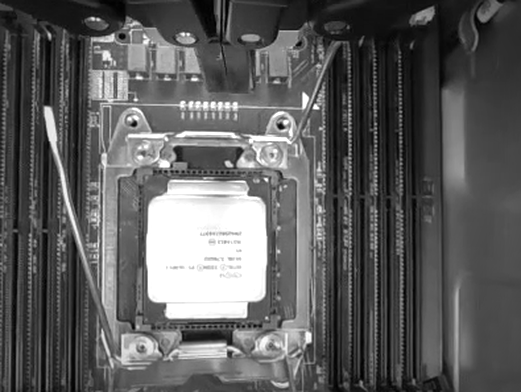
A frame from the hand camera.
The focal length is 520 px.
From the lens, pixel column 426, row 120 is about 20.5 cm away.
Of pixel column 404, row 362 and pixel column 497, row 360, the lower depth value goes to pixel column 497, row 360.
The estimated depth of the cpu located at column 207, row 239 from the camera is 18.6 cm.
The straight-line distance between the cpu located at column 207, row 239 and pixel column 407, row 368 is 9.0 cm.
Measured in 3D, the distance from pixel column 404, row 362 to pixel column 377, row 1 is 14.2 cm.
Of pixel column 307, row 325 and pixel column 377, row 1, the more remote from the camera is pixel column 307, row 325.
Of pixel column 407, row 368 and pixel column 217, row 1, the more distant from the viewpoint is pixel column 407, row 368.
